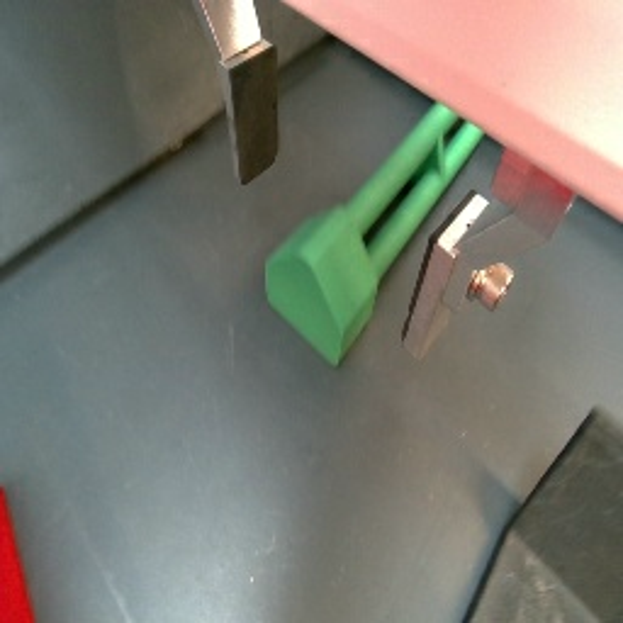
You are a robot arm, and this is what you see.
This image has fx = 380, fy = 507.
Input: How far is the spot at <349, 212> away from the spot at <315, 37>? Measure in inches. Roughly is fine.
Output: It's about 6 inches.
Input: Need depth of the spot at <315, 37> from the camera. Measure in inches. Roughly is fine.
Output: Close to 10 inches.
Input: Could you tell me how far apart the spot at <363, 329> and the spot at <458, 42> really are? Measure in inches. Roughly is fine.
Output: Close to 4 inches.
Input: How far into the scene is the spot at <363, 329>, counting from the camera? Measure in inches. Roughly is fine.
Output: It's 7 inches away.
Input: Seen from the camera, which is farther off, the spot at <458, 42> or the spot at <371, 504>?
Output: The spot at <371, 504> is deeper.
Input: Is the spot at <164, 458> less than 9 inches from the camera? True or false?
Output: true
